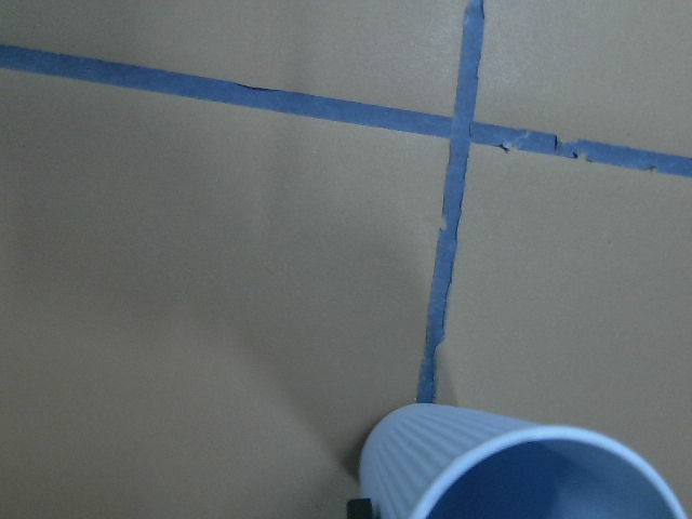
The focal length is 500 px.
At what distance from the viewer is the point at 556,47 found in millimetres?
239

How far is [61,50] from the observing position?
0.214 metres

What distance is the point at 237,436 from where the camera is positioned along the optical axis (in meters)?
0.225

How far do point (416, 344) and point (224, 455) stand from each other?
100mm

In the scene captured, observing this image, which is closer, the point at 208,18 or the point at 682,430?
the point at 208,18

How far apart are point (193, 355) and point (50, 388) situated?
0.061m

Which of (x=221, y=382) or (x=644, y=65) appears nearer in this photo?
(x=221, y=382)

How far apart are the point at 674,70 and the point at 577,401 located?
0.555 ft

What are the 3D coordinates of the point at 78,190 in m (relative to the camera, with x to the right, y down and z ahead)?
(-0.115, -0.031, 0.215)

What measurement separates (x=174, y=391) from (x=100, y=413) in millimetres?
33

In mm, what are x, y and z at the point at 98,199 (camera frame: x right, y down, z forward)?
(-107, -27, 216)

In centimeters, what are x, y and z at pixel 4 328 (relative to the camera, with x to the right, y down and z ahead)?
(-14.5, 2.8, 21.3)

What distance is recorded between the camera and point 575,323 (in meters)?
0.243

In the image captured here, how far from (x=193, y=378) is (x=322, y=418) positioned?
0.199ft

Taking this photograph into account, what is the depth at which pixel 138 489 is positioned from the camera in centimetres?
22.0

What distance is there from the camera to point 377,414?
23.2 centimetres

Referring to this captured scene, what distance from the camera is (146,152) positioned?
0.716 feet

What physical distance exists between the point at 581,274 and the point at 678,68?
0.371 ft

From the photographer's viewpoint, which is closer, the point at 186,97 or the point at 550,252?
the point at 186,97

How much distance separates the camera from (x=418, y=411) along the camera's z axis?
22.8cm

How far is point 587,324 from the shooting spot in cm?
24.3
